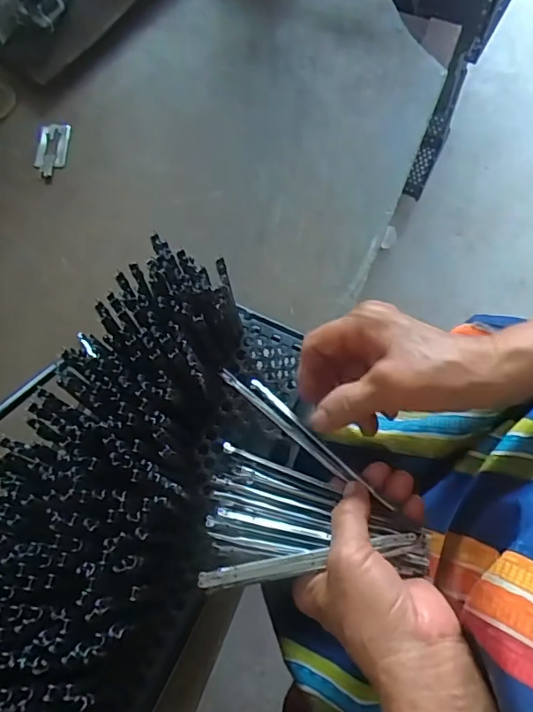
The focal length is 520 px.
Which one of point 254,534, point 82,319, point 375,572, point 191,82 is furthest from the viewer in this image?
point 191,82

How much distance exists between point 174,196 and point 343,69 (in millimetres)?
247

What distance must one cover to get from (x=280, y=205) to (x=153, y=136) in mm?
162

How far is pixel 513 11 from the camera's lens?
1.342 meters

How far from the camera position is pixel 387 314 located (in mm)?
319

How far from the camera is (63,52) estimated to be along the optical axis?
578 mm

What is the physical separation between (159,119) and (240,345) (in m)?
0.311

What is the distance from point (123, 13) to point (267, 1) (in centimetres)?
17.0

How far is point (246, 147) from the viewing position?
540 millimetres

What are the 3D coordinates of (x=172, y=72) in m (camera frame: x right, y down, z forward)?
(-0.106, -0.320, 0.590)

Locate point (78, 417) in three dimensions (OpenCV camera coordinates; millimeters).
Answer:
(-108, 35, 298)

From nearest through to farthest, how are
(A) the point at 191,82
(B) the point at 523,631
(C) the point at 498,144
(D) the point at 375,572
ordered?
(B) the point at 523,631 → (D) the point at 375,572 → (A) the point at 191,82 → (C) the point at 498,144

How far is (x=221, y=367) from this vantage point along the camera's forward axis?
37.9 cm

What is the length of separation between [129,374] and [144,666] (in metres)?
0.178

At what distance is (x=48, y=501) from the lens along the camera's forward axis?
28.1 cm

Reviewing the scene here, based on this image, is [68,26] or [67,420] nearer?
[67,420]

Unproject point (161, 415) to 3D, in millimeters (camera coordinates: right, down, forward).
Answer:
(-60, 34, 298)

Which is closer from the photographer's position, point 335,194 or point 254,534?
point 254,534

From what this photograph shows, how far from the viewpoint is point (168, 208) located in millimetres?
526

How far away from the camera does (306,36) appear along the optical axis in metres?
0.595

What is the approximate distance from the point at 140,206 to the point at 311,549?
0.372 m

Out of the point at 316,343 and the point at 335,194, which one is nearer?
the point at 316,343

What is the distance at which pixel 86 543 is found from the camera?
273mm
